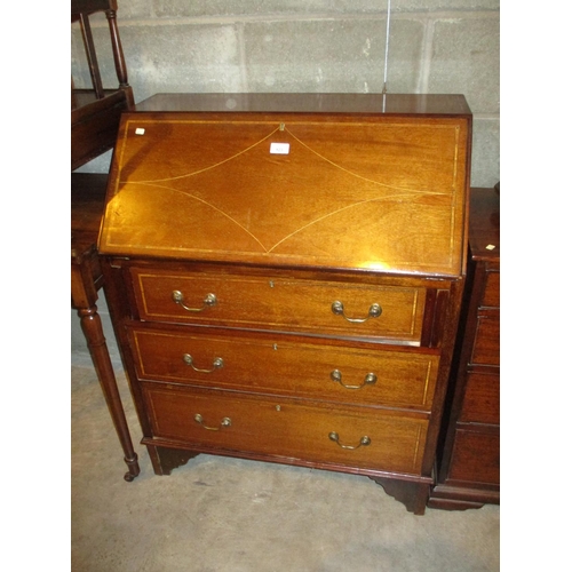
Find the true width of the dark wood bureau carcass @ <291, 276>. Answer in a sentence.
Measured across, the dark wood bureau carcass @ <291, 276> comes to 0.8 meters.
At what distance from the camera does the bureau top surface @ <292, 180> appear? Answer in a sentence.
From the viewpoint of this photo, the bureau top surface @ <292, 180> is 1.6 meters away.
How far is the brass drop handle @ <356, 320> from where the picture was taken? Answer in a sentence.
The camera is separated from the brass drop handle @ <356, 320> by 1.6 meters.
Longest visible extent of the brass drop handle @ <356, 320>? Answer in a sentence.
Measured along its longest side, the brass drop handle @ <356, 320> is about 0.1 meters.
